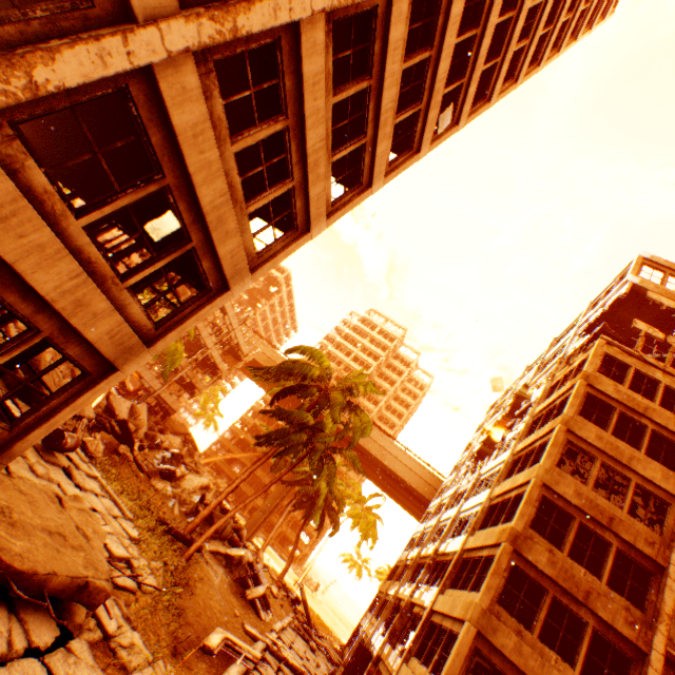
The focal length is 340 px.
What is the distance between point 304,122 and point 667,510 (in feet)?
63.3

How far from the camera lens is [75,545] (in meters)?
5.67

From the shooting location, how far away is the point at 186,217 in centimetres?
655

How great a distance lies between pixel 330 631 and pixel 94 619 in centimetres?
4270

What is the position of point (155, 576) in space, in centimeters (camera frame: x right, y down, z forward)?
(-489, 641, 906)

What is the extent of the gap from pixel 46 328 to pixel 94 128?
224 inches

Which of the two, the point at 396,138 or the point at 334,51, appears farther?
the point at 396,138

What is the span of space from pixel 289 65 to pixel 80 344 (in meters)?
6.61

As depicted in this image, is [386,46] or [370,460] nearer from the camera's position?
[386,46]

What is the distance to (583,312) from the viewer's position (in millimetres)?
25672

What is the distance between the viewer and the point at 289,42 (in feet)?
20.6

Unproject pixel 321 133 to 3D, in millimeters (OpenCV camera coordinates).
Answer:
(-387, -4826, 7980)

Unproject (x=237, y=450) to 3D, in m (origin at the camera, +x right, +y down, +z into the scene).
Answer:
(-17.40, 19.79, 58.91)

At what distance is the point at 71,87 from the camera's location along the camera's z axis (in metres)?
4.14

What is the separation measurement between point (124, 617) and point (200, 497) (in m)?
16.2

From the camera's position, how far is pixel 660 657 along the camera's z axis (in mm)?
10914

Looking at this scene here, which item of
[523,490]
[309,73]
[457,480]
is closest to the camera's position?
[309,73]

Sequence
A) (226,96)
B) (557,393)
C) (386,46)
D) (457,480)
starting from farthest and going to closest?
(457,480) → (557,393) → (226,96) → (386,46)

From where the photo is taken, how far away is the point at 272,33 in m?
5.93

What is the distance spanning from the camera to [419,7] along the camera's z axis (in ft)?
32.7

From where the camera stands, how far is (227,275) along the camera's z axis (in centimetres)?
810

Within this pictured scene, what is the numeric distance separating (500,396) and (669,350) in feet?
75.2

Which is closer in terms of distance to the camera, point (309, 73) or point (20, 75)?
point (20, 75)
